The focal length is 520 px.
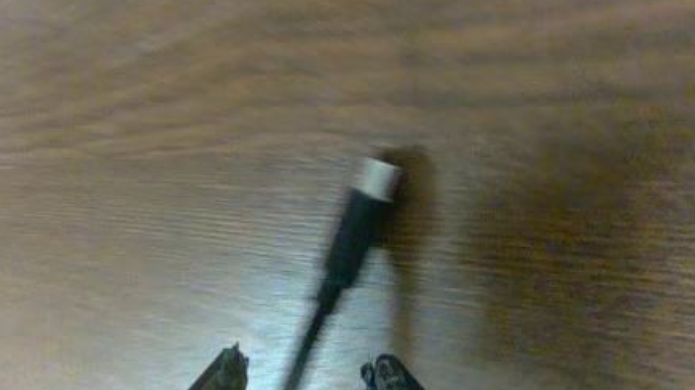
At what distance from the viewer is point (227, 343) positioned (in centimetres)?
15.5

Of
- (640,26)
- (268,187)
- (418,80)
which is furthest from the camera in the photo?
(268,187)

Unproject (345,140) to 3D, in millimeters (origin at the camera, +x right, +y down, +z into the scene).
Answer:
(-1, -12, 117)

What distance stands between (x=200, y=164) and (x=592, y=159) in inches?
4.02

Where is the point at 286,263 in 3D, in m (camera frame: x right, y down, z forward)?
(-0.016, 0.018, 0.134)

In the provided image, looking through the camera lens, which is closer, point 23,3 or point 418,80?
point 418,80

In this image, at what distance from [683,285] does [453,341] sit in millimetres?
43

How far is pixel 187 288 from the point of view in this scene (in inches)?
6.35

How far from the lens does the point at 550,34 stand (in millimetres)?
89

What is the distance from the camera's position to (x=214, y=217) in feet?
0.484

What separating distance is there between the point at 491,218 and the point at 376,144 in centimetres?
2.9

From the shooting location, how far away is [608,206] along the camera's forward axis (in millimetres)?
88

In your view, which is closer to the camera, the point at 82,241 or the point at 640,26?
the point at 640,26

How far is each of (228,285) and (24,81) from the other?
0.135 metres

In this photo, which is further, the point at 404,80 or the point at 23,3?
the point at 23,3

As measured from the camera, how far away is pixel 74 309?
0.212m

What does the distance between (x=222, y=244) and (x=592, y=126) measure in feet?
0.329

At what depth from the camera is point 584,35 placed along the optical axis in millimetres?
86

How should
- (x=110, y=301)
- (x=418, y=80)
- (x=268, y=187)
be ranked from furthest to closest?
1. (x=110, y=301)
2. (x=268, y=187)
3. (x=418, y=80)

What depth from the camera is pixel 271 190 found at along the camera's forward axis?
0.434 ft

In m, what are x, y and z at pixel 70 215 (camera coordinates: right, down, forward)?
(-0.111, 0.008, 0.200)

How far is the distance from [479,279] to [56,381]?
0.222 metres

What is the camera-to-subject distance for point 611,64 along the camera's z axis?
85 mm
